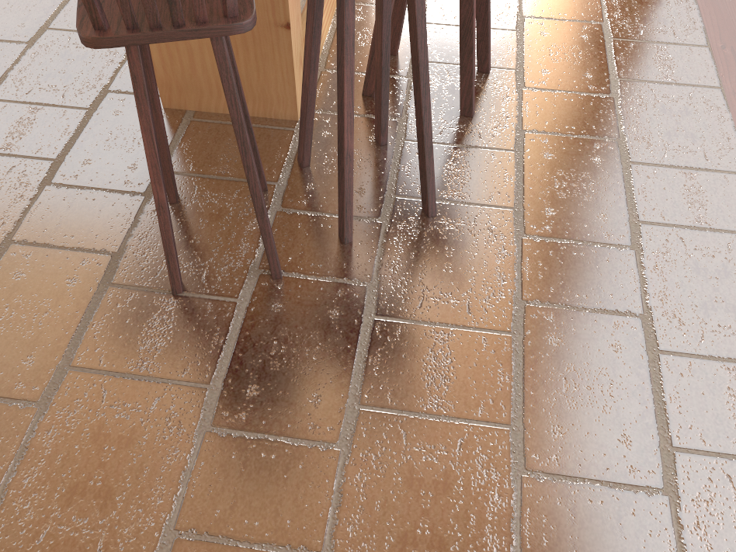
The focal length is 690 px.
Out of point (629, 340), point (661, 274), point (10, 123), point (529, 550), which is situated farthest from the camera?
point (10, 123)

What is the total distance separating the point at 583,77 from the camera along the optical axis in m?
2.82

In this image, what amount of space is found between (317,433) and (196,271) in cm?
68

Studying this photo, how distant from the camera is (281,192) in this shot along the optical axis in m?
2.37

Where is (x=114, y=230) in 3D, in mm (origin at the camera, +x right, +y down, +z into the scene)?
(-830, -148, 2251)

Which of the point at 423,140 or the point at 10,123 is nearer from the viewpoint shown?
the point at 423,140

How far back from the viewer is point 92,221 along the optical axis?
2.28 metres

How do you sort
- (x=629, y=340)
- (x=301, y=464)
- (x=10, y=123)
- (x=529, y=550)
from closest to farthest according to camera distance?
(x=529, y=550)
(x=301, y=464)
(x=629, y=340)
(x=10, y=123)

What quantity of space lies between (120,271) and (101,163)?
535 mm

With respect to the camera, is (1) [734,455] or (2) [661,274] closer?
(1) [734,455]

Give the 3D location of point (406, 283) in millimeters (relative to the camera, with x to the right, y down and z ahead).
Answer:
(118, 24, 2120)

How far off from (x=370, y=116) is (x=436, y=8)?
0.85m

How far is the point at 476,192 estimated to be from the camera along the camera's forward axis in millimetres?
2381

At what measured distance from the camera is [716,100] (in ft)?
8.94

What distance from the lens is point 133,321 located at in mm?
2022

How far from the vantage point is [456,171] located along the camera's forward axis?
96.3 inches

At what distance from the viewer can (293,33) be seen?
2.38 m

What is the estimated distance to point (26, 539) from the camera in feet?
5.31

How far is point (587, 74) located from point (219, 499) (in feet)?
7.20

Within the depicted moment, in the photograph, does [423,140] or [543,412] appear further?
[423,140]

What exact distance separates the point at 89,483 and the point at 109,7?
3.71 feet

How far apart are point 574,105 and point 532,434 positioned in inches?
57.3

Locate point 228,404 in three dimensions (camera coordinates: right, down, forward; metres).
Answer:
(-0.37, 0.34, 1.85)
